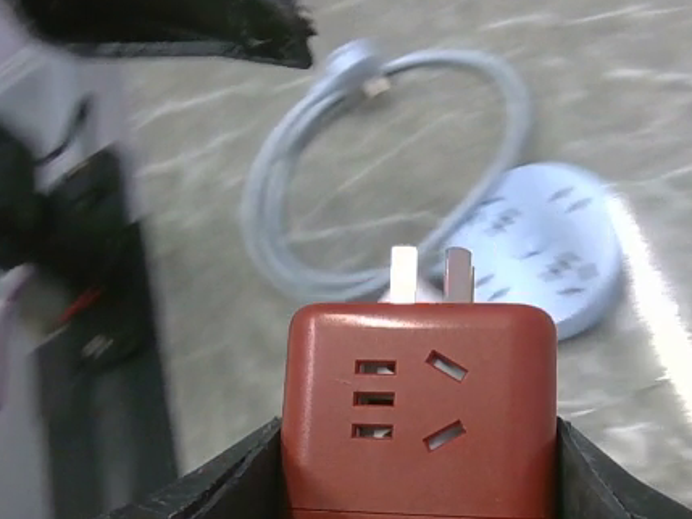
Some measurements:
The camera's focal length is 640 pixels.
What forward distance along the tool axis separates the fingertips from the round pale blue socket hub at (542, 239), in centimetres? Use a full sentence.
The fingertips would draw level with the round pale blue socket hub at (542, 239) after a forward move of 19.5 centimetres.
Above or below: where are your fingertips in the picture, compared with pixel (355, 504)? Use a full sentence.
In the picture, the fingertips are above pixel (355, 504).
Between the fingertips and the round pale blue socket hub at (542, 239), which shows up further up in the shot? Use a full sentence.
In the shot, the round pale blue socket hub at (542, 239) appears further up.
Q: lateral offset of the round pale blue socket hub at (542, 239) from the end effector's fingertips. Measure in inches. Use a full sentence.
The horizontal offset in the image from the tool tip to the round pale blue socket hub at (542, 239) is 2.4 inches right.
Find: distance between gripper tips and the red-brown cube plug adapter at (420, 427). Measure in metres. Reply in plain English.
Straight-line range from the fingertips to the red-brown cube plug adapter at (420, 427): 0.026 metres.
